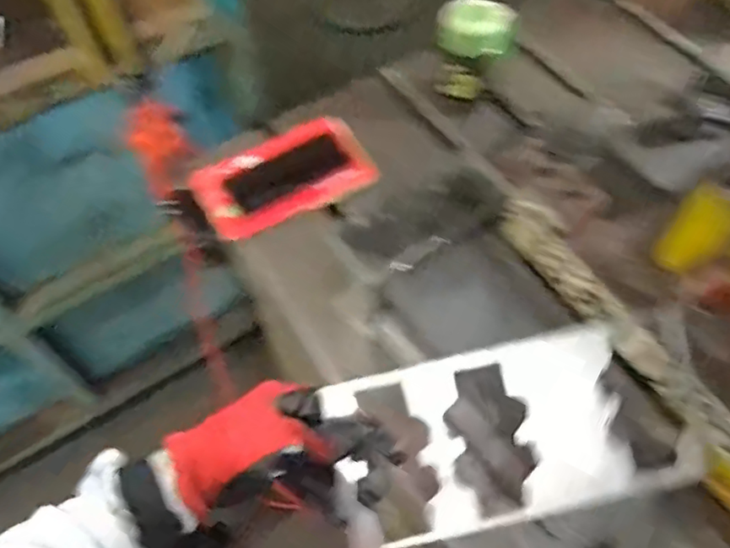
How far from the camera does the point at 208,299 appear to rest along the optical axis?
147.6 cm

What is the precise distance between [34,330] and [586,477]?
1.170 metres

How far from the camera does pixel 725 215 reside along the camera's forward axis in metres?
0.479

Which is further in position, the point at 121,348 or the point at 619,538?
the point at 121,348

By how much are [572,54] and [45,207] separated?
0.922 metres

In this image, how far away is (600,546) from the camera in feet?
1.737

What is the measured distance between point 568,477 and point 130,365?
51.31 inches

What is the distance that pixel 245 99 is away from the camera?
1174 millimetres

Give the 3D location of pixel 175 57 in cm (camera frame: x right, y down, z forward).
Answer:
(-29.3, -33.2, 96.7)

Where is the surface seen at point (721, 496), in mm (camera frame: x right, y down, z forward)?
(300, 188, 495)

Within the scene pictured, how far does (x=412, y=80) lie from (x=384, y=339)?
0.378 meters

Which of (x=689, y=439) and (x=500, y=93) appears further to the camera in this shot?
(x=500, y=93)

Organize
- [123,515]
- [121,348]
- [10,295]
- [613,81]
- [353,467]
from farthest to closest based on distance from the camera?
[121,348] → [10,295] → [613,81] → [353,467] → [123,515]

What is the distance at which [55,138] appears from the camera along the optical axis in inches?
39.41

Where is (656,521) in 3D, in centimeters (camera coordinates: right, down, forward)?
(26.4, 22.5, 53.1)

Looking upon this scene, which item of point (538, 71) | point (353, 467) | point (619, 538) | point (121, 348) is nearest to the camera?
point (353, 467)

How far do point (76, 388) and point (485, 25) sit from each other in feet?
4.141

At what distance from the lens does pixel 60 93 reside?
94.8cm

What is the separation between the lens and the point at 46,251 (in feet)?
3.716

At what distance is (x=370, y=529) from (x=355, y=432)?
71 mm

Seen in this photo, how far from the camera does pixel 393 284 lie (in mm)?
559

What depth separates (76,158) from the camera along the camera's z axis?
1045mm

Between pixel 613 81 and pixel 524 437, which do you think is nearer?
pixel 524 437
